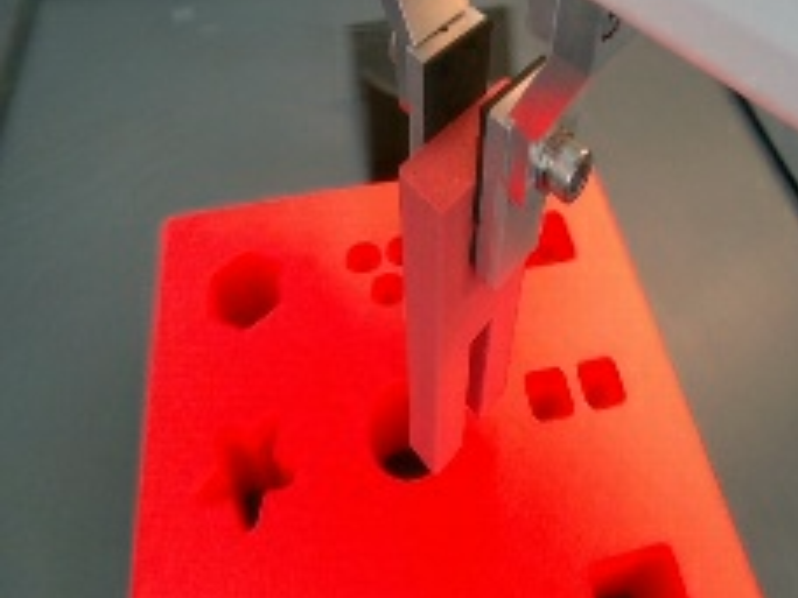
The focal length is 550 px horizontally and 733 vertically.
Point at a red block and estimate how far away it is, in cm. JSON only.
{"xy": [579, 575], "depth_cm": 20.4}
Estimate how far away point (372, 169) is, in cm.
33.2
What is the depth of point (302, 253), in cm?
26.8
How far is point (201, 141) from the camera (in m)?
0.37
